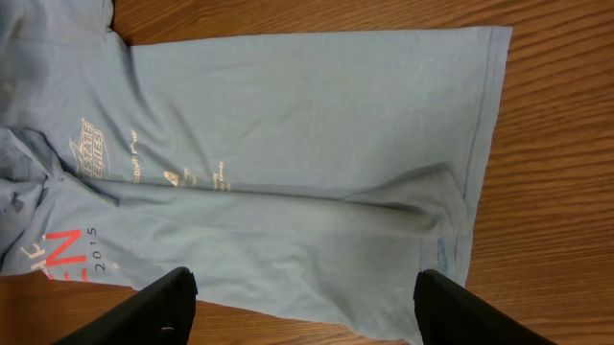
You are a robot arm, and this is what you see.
**Question:** Is the T-shirt at [263, 159] to the gripper's left or to its right?
**Answer:** left

